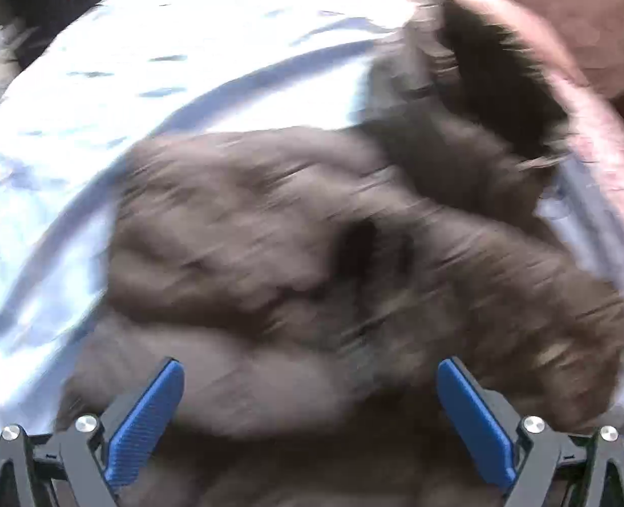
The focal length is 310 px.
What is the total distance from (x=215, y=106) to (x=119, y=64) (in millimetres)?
214

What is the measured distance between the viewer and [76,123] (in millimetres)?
290

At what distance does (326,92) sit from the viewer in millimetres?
362

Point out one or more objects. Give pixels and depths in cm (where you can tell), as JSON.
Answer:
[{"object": "pale blue bed sheet", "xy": [55, 177], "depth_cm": 26.1}, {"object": "brown quilted puffer jacket", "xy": [334, 279]}, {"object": "dark fur-trimmed hood", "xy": [495, 76]}]

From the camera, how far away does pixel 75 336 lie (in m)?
0.218

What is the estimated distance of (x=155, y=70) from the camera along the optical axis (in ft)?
1.098

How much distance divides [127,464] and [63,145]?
0.391 meters

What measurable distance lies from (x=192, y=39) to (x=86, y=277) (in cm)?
37.7

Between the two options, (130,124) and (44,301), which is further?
(130,124)

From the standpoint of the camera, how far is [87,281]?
0.772ft

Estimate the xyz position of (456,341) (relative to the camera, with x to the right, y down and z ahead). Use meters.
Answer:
(0.091, 0.054, 0.173)

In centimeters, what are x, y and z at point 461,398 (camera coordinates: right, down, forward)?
(5.2, 4.9, 9.0)

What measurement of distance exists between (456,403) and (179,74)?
1.441 ft

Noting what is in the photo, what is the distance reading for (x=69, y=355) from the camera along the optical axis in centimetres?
21.1

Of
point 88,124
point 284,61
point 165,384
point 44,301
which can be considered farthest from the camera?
point 284,61

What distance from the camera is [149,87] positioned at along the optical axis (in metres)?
0.322

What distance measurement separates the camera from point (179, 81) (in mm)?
329

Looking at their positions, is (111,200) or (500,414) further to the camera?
(111,200)
